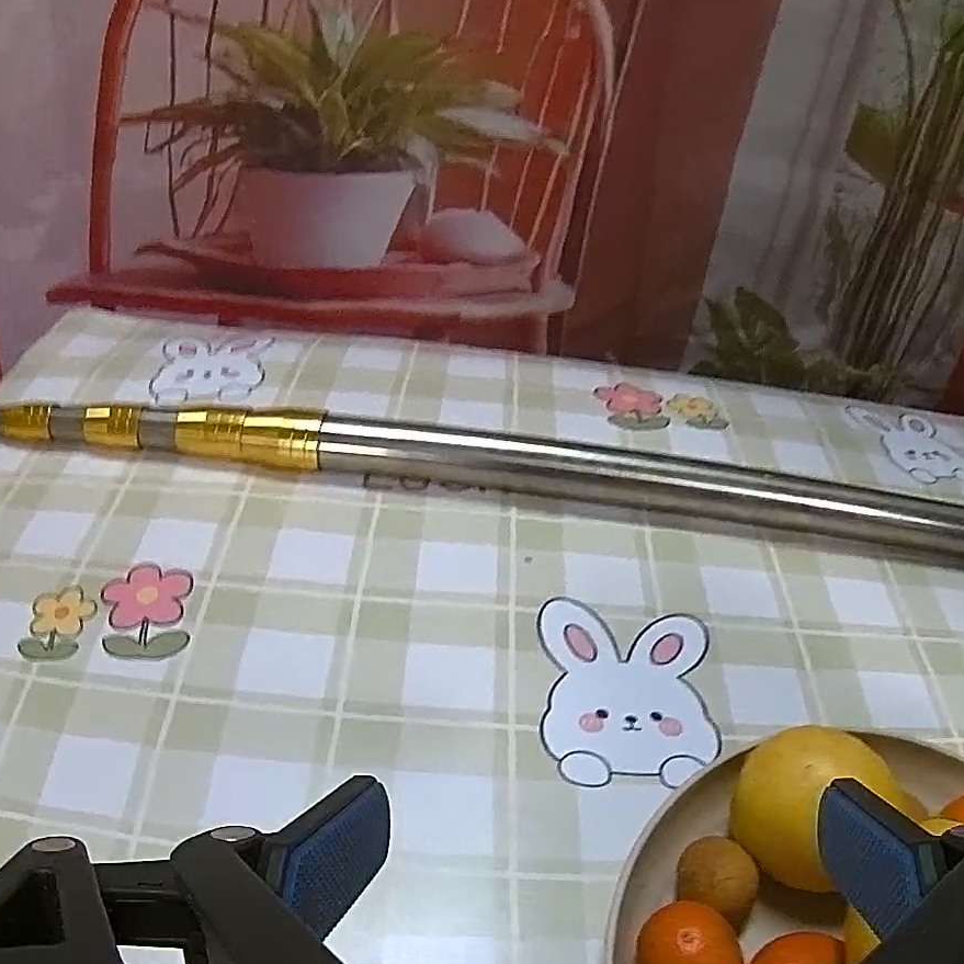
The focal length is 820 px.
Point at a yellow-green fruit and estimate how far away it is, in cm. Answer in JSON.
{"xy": [783, 777], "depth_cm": 24.8}
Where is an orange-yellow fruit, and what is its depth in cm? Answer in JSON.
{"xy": [716, 871], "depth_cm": 24.5}
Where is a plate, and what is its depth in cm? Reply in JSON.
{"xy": [936, 777], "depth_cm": 29.6}
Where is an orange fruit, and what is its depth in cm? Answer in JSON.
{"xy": [685, 950], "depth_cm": 21.6}
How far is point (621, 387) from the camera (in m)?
0.504
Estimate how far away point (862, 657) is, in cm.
36.7
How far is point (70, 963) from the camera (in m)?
0.060
